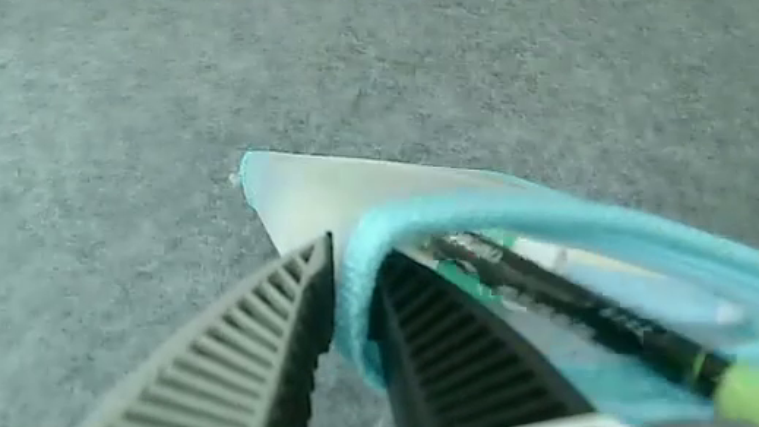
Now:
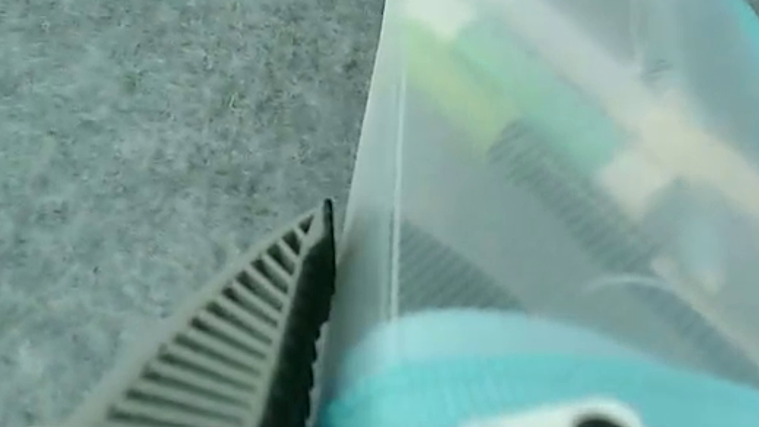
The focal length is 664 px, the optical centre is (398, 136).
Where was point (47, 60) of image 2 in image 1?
[116, 233]
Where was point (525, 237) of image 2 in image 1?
hidden
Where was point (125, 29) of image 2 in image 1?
[171, 210]
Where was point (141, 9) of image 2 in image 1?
[182, 196]
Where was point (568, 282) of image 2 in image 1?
hidden
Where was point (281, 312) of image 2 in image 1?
on the gripper
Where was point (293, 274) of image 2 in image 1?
on the gripper
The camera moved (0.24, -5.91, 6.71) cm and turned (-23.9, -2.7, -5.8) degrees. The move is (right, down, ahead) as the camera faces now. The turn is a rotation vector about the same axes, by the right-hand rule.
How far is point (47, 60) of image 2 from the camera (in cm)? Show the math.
Same point in image 1: (116, 233)
Lens distortion: small
Without the rotation = (116, 233) rotated by (23.9, 2.7, 5.8) degrees = (149, -77)
Disparity in y = -77 − 60 = -137 px
Pixels from centre = -77 − 136 = -213 px
Depth = (focal length × move down − pixels from centre × move ahead) ÷ disparity = (664 × (-5.91) − (-213) × 6.71) ÷ (-137) = (-3924.24 − (-1429.23)) ÷ (-137) = -2495.01 ÷ (-137) = 18.2 cm
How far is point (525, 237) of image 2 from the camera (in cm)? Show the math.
Same point in image 1: hidden, so can't triangulate
Estimated depth ≈ 16.8 cm
